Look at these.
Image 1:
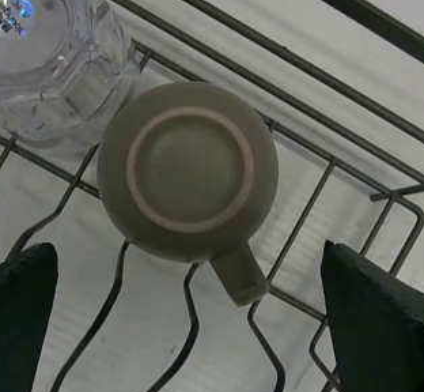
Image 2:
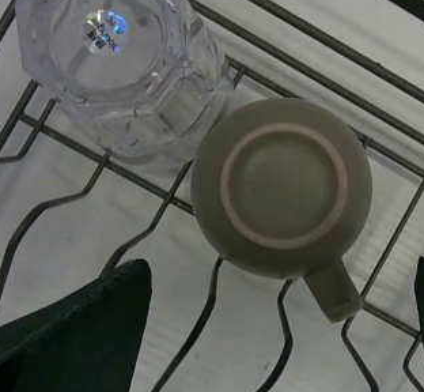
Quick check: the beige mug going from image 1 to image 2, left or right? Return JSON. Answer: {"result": "right"}
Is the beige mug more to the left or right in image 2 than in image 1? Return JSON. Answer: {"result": "right"}
